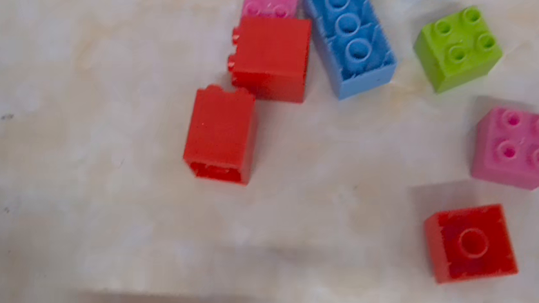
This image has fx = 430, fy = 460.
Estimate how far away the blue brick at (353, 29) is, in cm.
24.8
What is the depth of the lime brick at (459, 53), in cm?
22.1
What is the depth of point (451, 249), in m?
0.212
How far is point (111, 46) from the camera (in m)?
0.285
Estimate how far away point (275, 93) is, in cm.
25.2
